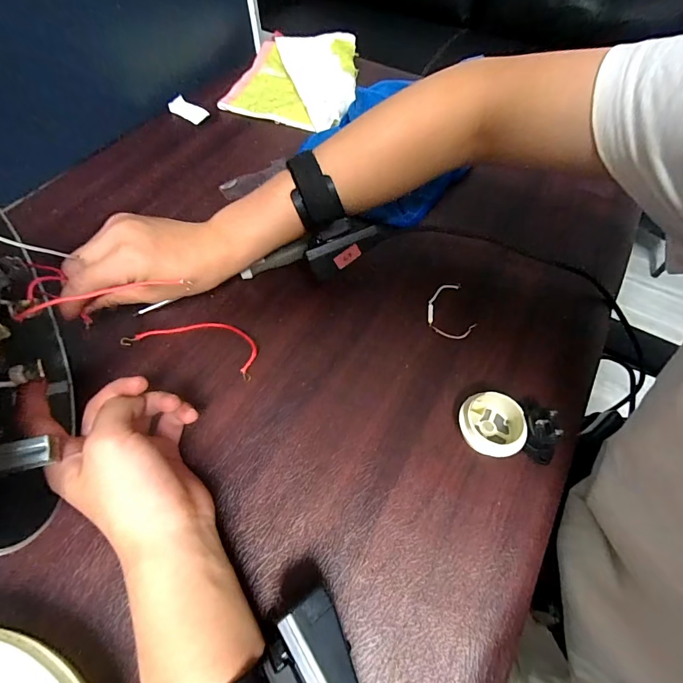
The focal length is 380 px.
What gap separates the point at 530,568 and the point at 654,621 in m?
0.067

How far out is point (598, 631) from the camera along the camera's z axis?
0.718ft

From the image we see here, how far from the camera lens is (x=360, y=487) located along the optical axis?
0.269 m

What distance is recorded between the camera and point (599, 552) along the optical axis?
0.805ft

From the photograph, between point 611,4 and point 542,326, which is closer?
point 542,326

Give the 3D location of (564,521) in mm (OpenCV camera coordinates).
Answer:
(167, 135, 286)

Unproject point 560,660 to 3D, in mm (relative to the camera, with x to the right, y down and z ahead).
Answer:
(185, 269, 322)

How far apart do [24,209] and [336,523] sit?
1.504 ft

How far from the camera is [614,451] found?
255 mm

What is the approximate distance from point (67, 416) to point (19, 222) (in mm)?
251

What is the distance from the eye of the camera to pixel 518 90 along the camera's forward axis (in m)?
0.257

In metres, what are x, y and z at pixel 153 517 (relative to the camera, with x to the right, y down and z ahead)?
(-0.095, 0.089, 0.193)

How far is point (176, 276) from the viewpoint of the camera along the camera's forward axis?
0.287 metres

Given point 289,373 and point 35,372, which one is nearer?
point 35,372

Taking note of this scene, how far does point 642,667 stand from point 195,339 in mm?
348

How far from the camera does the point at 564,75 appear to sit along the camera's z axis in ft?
0.808

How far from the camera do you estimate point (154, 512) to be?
194 millimetres

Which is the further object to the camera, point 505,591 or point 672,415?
point 505,591

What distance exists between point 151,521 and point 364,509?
5.27 inches

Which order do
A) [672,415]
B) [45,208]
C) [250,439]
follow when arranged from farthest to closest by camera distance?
[45,208], [250,439], [672,415]

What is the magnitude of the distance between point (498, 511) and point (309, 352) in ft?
0.600

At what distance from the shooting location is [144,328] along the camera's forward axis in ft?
1.089

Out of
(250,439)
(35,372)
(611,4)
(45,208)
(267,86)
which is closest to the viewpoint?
(35,372)
